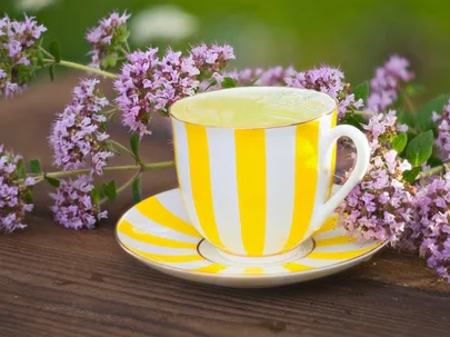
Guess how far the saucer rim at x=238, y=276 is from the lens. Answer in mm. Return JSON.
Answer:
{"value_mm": 605}
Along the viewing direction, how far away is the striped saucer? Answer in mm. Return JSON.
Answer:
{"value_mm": 640}
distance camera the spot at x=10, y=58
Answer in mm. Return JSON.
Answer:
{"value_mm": 718}
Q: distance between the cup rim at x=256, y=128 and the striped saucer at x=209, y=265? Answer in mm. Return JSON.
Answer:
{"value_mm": 80}
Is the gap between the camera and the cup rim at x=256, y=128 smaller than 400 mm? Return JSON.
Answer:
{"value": false}
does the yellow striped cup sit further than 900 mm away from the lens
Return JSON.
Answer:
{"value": false}
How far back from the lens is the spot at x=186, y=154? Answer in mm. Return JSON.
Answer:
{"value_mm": 636}
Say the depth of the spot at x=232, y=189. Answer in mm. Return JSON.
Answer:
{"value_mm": 627}
